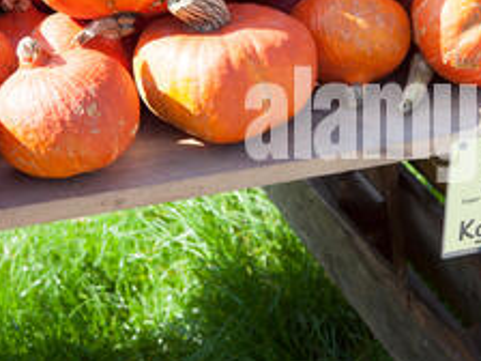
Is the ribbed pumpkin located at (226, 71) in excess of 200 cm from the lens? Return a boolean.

false

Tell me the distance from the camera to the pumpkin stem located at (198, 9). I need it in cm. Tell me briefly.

Close to 133 cm.

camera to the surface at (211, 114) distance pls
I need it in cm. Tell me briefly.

131 cm from the camera.

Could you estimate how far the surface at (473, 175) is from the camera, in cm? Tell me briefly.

Roughly 139 cm from the viewpoint.

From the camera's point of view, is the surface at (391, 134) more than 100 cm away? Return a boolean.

true

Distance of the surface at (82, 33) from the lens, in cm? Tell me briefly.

Roughly 133 cm from the viewpoint.

